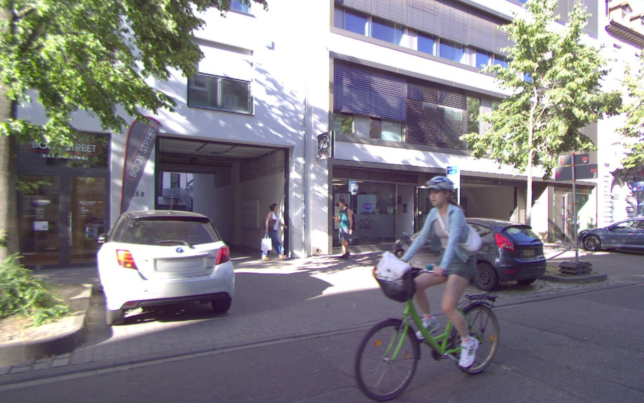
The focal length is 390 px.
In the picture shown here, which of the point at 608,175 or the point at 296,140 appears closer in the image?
the point at 296,140

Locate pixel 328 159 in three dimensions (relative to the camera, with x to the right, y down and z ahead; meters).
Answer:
(0.23, -1.39, 13.44)

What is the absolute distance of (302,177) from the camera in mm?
13063

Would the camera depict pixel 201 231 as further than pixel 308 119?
No

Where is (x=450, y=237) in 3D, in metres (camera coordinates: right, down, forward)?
(1.30, 0.35, 3.91)

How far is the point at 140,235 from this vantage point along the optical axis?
534 cm

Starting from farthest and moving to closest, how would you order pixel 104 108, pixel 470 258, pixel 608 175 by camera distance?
pixel 608 175 → pixel 104 108 → pixel 470 258

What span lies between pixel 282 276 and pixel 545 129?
890 centimetres

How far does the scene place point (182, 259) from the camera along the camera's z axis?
5.54 meters

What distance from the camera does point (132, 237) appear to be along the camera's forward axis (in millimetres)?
5331

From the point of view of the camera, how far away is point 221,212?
21879 millimetres

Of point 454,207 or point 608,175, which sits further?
point 608,175

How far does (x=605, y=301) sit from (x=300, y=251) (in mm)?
8436

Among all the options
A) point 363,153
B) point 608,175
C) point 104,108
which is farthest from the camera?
point 608,175

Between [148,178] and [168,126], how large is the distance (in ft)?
4.89

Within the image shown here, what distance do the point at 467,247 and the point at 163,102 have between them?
6066 mm

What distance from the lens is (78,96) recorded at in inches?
288

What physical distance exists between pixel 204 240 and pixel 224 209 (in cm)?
1588

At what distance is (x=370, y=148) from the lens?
14.3 metres

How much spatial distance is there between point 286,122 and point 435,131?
264 inches

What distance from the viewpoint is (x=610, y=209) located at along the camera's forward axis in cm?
2373

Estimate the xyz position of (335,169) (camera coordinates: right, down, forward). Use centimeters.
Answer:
(49, -107, 1385)

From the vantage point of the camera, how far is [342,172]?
14029mm
